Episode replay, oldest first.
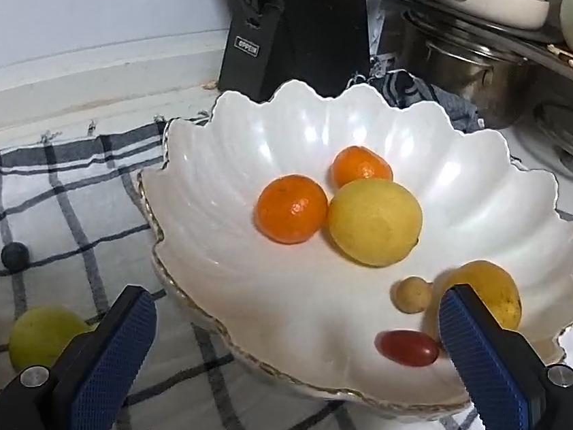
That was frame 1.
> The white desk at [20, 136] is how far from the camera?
35.5 cm.
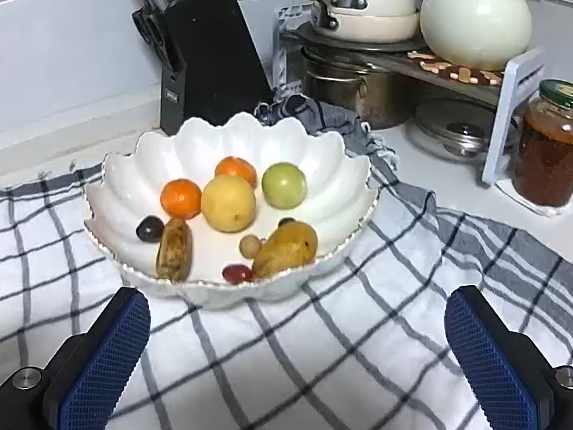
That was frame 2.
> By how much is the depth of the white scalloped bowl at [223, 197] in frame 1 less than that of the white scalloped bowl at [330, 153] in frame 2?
17.9 cm.
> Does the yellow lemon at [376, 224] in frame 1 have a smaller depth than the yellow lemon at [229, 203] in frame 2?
Yes.
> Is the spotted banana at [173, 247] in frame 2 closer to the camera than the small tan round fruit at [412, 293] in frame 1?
No.
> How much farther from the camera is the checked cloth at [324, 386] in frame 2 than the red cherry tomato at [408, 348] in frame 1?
8.0 cm.
